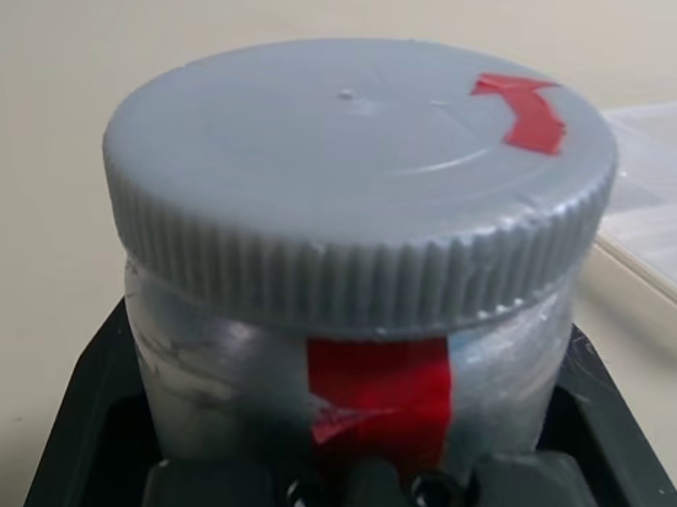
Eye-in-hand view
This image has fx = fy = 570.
Would a 0.1 meters slot accommodate the cap @ (359, 185) widthwise?
Answer: yep
Distance of the medicine @ (356, 221) relative to the cap @ (359, 185)? I need it in m. Tell me briefly.
Answer: roughly 0.006 meters
